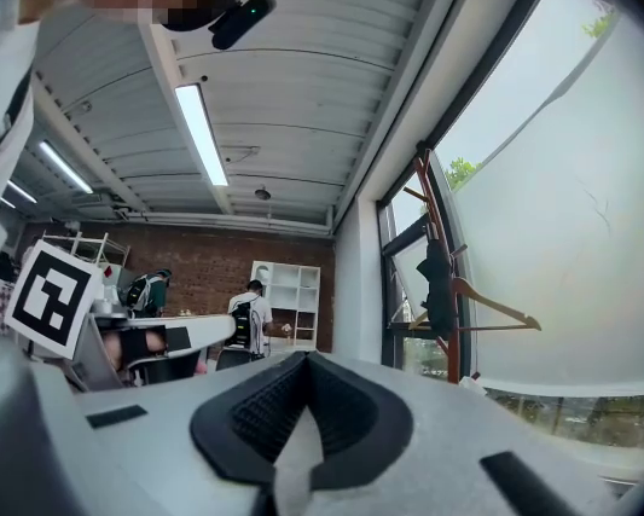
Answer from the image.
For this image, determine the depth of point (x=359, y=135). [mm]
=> 1671 mm.
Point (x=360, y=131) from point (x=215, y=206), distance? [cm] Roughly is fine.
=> 264 cm.
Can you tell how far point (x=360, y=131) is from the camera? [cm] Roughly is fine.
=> 162 cm.
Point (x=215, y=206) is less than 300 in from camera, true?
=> Yes.
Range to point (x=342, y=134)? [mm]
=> 1673 mm.
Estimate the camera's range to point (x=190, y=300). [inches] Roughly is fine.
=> 97 in.
